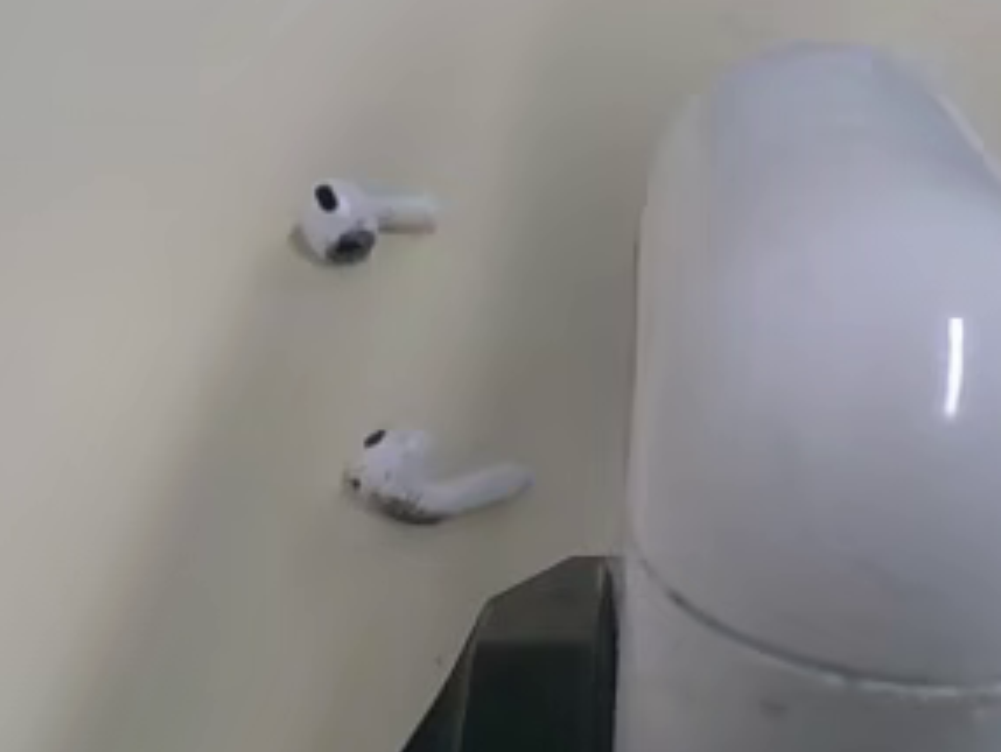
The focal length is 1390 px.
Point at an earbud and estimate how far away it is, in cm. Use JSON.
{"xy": [386, 470], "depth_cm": 23.5}
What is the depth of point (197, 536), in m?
0.228
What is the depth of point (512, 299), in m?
0.282
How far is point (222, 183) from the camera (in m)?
0.294
